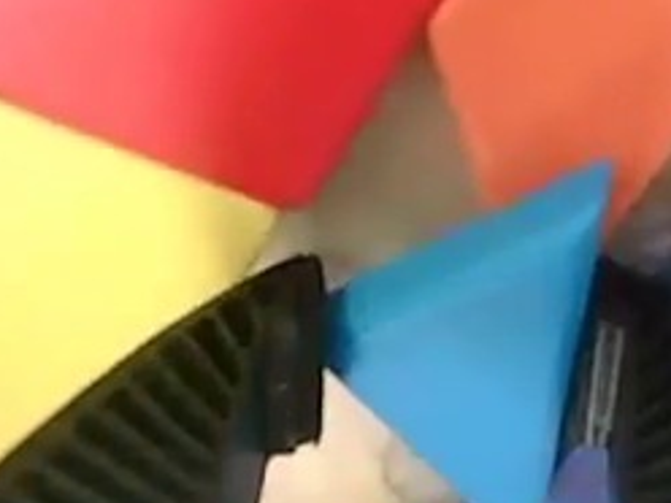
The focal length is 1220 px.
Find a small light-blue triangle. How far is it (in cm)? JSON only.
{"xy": [455, 336], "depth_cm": 11.2}
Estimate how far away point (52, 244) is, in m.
0.118
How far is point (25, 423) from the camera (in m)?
0.132
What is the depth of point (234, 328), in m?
0.114
